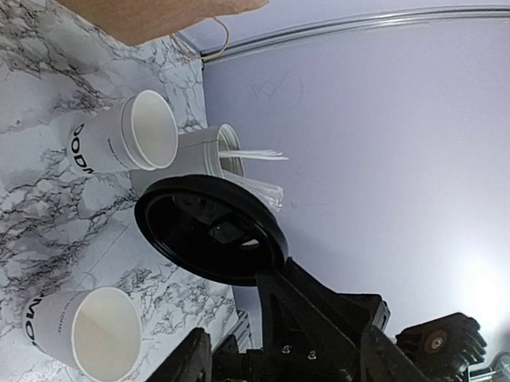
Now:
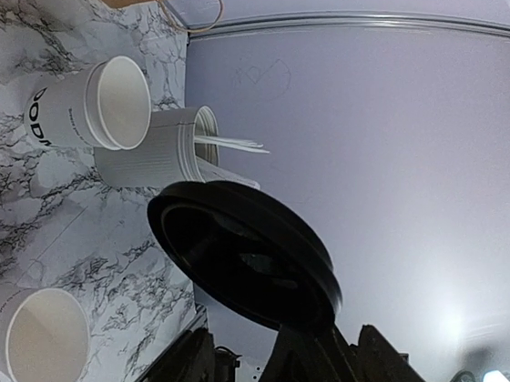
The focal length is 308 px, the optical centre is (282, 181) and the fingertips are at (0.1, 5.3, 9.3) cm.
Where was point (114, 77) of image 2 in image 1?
[143, 108]
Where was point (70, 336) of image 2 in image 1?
[124, 331]
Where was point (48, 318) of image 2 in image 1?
[105, 314]
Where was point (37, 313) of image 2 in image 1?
[95, 310]
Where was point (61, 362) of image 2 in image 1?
[117, 354]
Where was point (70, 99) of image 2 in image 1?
[107, 131]
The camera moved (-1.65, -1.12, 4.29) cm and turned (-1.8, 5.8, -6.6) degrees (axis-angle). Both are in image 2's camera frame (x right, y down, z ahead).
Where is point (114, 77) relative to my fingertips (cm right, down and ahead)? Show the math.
Same point in image 1: (143, 108)
Lens distortion: too large to triangulate
Depth ≈ 23.4 cm
Right of the camera ≈ -14.9 cm
Down from the camera ≈ -9.2 cm
From the fingertips = (right, down, depth) - fingertips = (-14.9, -9.2, 23.4) - (0.1, 5.3, 9.3) = (-15.0, -14.5, 14.1) cm
Is that point where the fingertips would close? no
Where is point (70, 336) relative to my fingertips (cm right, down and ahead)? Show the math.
Same point in image 1: (124, 331)
Lens distortion: too large to triangulate
Depth ≈ 19.3 cm
Right of the camera ≈ -17.7 cm
Down from the camera ≈ 12.9 cm
From the fingertips = (right, down, depth) - fingertips = (-17.7, 12.9, 19.3) - (0.1, 5.3, 9.3) = (-17.8, 7.6, 10.0) cm
Is that point where the fingertips would close? no
